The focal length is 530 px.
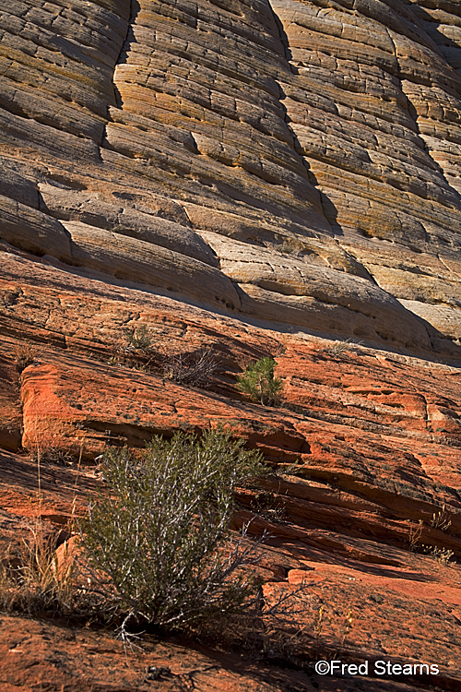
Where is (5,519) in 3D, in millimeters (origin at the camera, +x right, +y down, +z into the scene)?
(-1586, 1216, 3719)

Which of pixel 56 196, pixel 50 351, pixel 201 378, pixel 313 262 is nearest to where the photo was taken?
pixel 50 351

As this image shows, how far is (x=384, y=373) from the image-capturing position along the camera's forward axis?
489 inches

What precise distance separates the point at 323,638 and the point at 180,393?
3.99 meters

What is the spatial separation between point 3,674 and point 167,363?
629 cm

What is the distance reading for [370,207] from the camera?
23.4m

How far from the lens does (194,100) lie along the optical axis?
71.9ft

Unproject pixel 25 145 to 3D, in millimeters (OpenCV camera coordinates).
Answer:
(-6071, -5935, 15641)

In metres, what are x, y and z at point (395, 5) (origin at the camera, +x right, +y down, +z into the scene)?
(10.74, -22.10, 34.28)

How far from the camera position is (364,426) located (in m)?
9.70

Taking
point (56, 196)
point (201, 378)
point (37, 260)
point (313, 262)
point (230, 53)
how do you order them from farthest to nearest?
point (230, 53), point (313, 262), point (56, 196), point (37, 260), point (201, 378)

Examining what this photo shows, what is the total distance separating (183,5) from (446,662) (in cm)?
2912

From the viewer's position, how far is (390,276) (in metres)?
20.1

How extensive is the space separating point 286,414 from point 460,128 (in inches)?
1141

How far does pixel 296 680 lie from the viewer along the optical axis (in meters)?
3.20

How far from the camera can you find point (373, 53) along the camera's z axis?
100ft

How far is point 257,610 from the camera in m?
3.76

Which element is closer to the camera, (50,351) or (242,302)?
(50,351)

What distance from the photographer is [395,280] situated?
19906mm

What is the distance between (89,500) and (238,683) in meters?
1.39

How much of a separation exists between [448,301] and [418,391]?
9.76 m

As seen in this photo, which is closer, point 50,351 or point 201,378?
point 50,351

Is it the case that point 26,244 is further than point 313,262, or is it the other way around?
point 313,262
